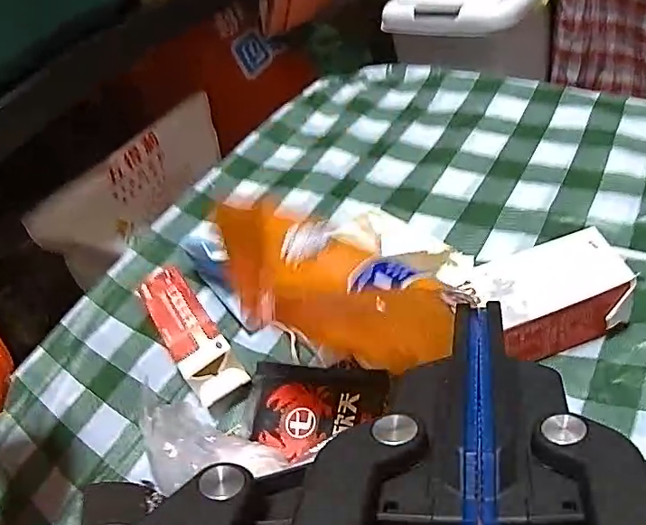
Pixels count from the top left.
(1) Does the point at <19, 314> or the point at <510, 507> sit farther from the camera?
Solution: the point at <19, 314>
(2) What's the camera's distance to the point at <629, 210>? Round it.
Solution: approx. 34 centimetres
(3) Give the depth of the point at <57, 500> relative to the camera. Round it.
Solution: approx. 30 centimetres
(4) What is the distance between the camera and the point at <594, 297>? Round it.
Solution: approx. 26 centimetres
(5) the point at <443, 115> further from lens than the point at <529, 448>
Write 1 for yes and 0 for no.
Solution: 1
